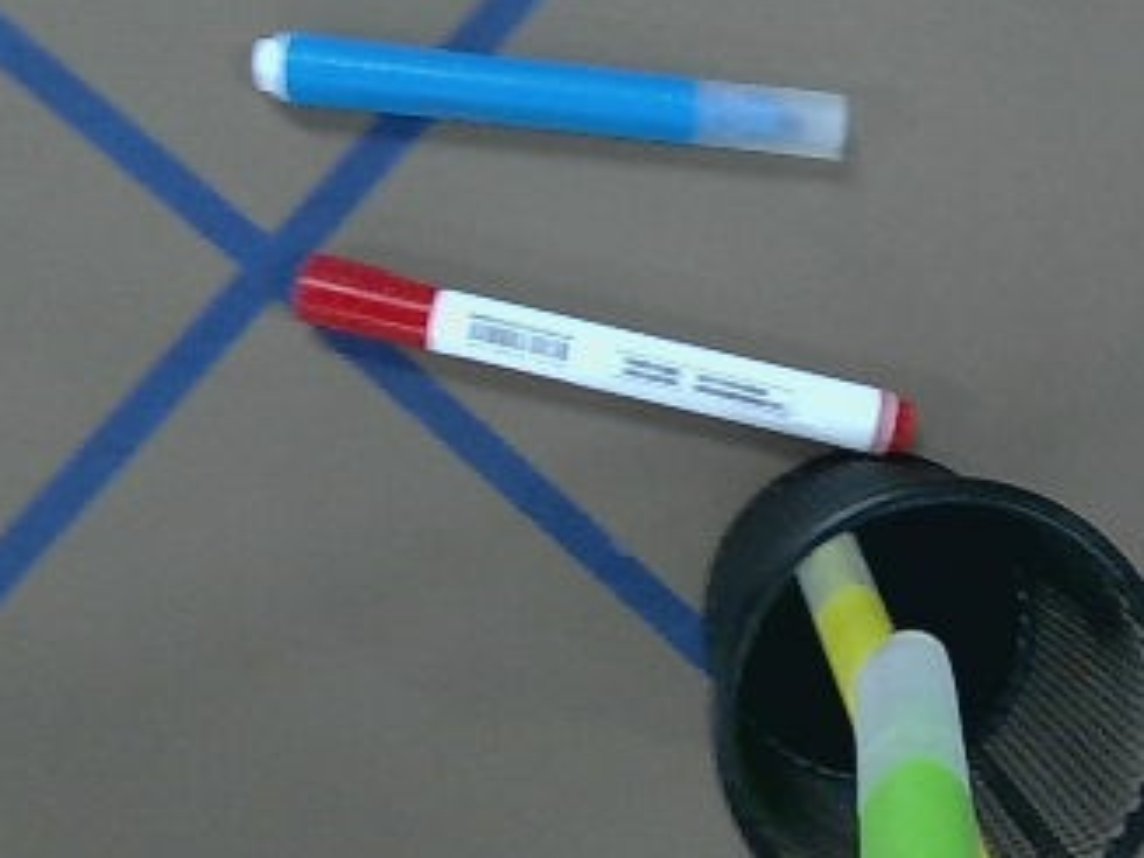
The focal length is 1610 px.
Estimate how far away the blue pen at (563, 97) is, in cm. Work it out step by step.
True size ≈ 13.3 cm
Endpoints: (255, 64), (846, 129)
Apparent size = sqrt((846 - 255)^2 + (129 - 64)^2) = 595 px
Depth = focal length * true size / apparent size = 1610 * 13.3 / 595 = 36.0 cm
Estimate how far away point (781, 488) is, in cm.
37.3
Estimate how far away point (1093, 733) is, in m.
0.338
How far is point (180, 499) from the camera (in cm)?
37.2
